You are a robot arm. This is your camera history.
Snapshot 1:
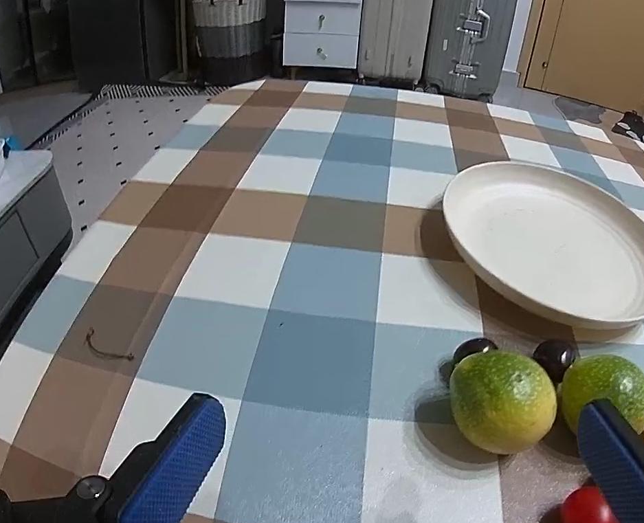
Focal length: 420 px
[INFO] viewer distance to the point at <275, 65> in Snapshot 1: 189.8cm.
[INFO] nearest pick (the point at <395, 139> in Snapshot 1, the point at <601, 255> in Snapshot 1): The point at <601, 255> in Snapshot 1.
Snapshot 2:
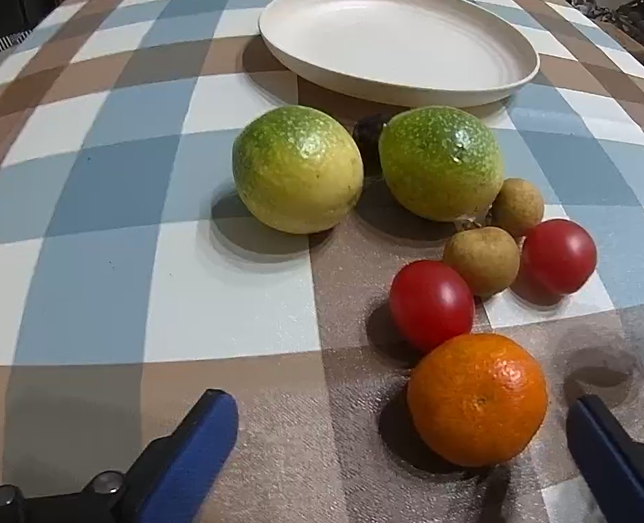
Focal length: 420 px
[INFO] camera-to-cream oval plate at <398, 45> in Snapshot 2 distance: 27.8cm.
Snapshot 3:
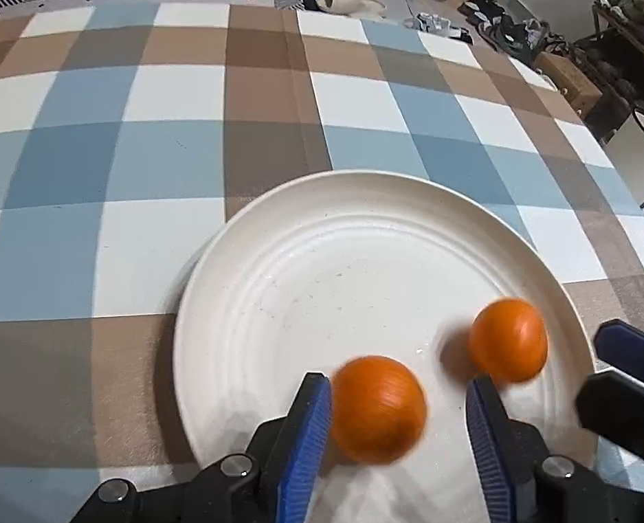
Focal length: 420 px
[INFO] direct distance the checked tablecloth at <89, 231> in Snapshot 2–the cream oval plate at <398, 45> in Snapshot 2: 23.8cm.
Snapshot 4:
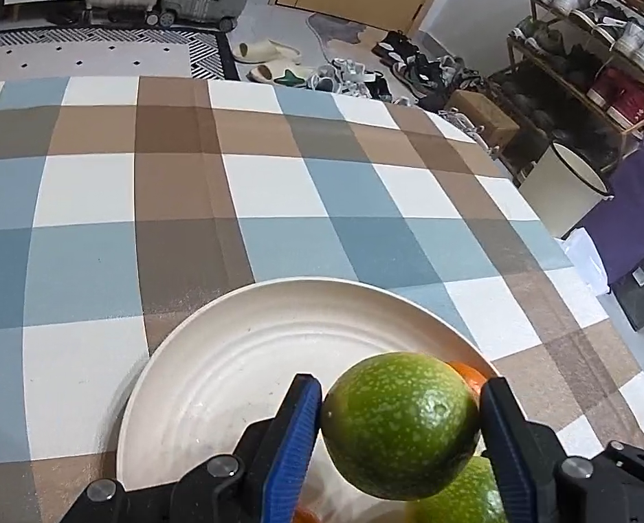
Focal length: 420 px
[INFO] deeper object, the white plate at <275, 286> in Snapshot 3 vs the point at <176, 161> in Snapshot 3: The point at <176, 161> in Snapshot 3.
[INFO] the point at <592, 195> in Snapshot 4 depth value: 103.6cm.
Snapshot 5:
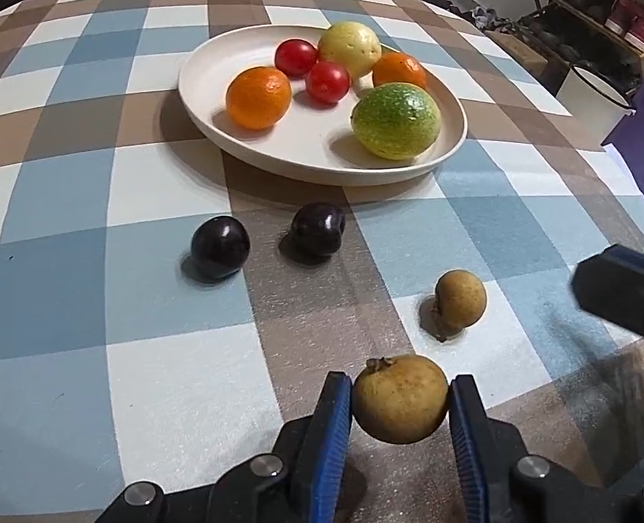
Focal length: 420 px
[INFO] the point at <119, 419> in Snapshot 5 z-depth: 13.8cm.
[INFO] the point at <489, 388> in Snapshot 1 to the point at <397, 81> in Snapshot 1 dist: 184.0cm.
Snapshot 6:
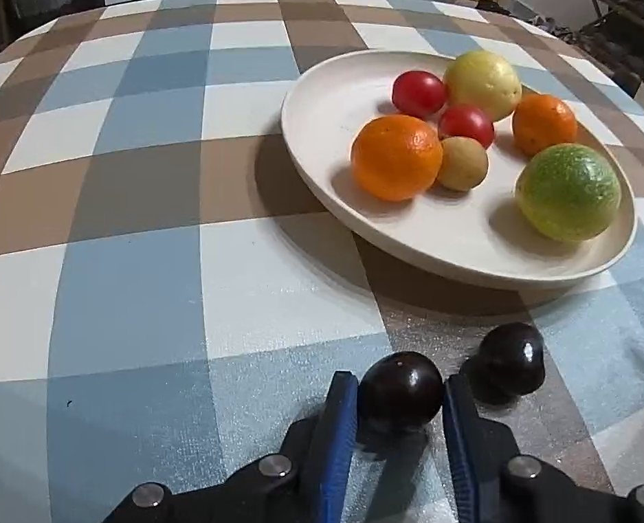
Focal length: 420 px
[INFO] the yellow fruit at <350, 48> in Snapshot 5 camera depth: 27.9cm.
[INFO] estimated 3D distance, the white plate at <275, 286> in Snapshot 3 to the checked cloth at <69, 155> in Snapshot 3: 14.7cm.
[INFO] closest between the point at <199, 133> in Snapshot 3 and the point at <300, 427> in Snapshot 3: The point at <300, 427> in Snapshot 3.
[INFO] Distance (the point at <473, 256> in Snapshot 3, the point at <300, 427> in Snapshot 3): 15.9cm.
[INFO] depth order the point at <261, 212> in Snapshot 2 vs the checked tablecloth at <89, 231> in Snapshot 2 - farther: The checked tablecloth at <89, 231> in Snapshot 2.
